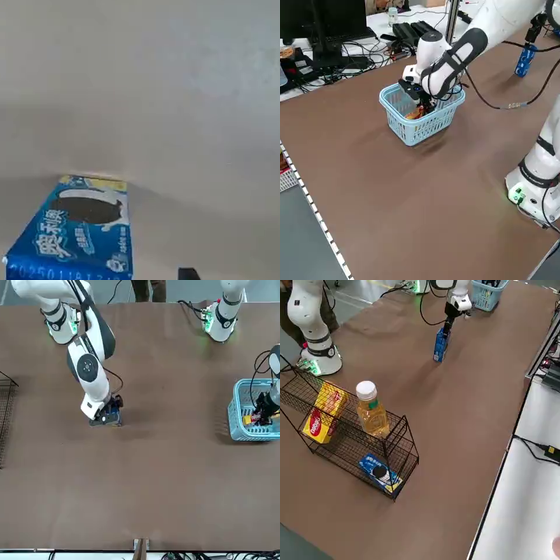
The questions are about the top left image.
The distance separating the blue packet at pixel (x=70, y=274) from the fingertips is 0.007 m.
